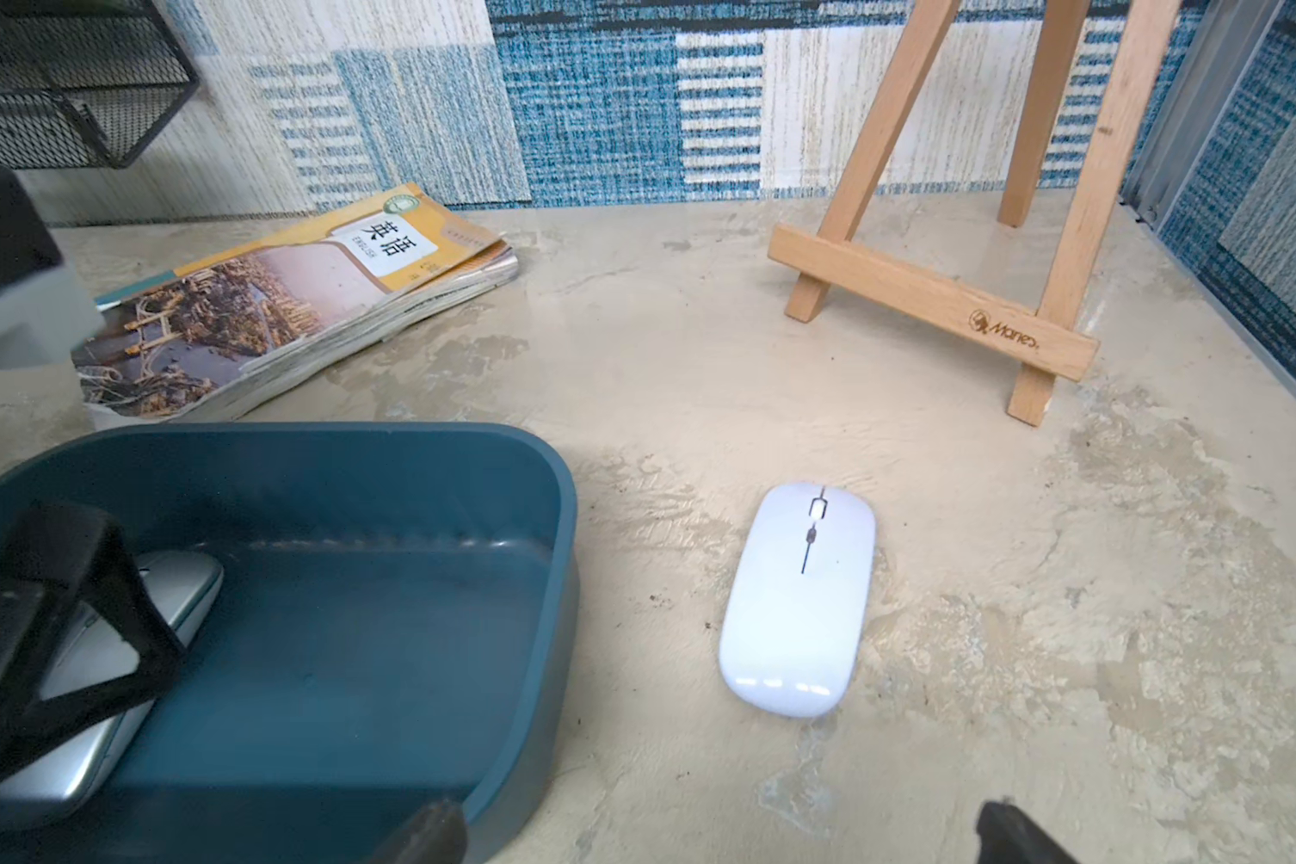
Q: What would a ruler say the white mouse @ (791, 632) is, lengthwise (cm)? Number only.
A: 10.5
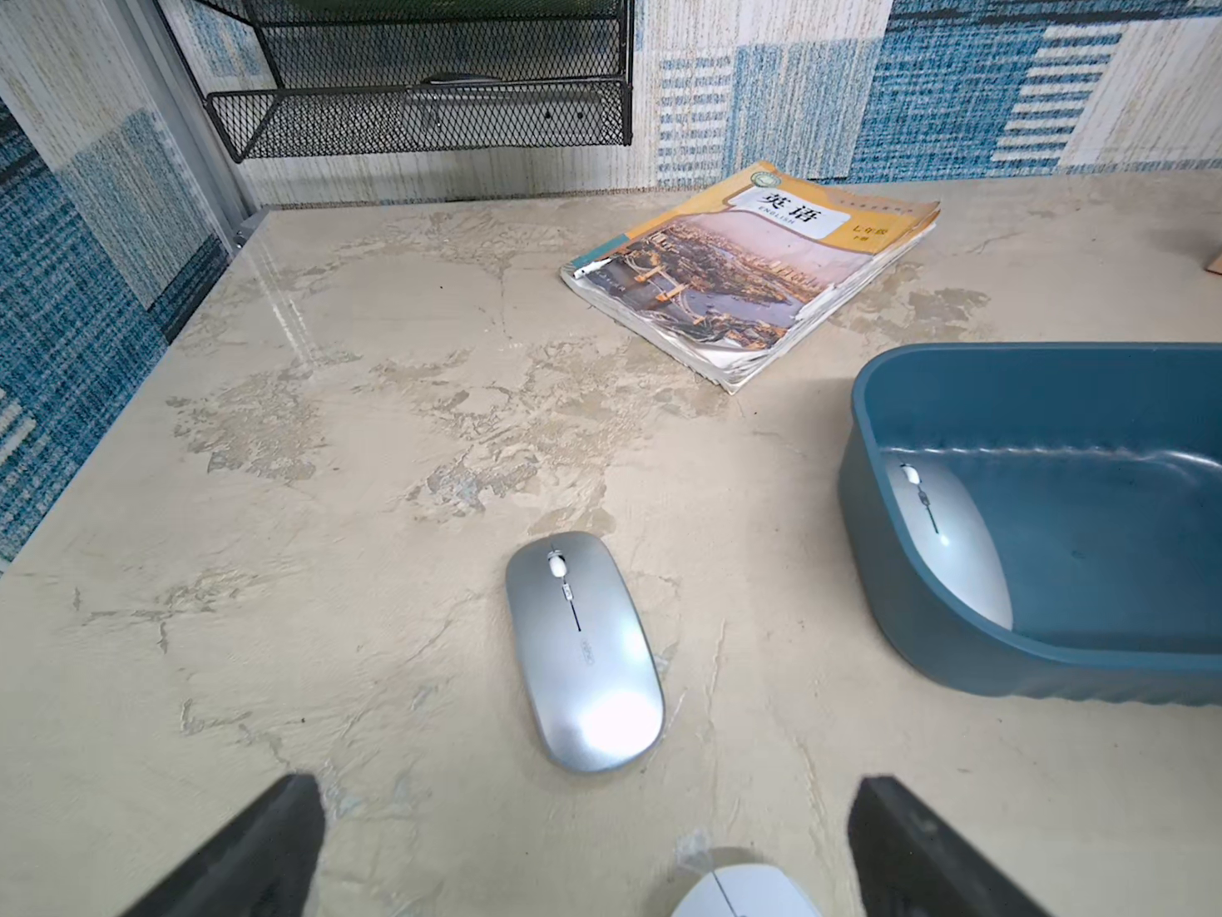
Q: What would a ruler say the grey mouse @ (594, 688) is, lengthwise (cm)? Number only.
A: 10.3
